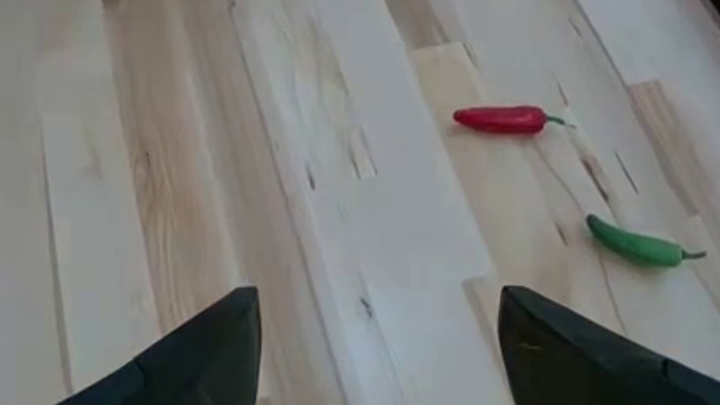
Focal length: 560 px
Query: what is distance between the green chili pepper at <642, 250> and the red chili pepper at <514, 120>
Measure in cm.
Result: 9.9
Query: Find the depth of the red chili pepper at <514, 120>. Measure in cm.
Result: 32.3
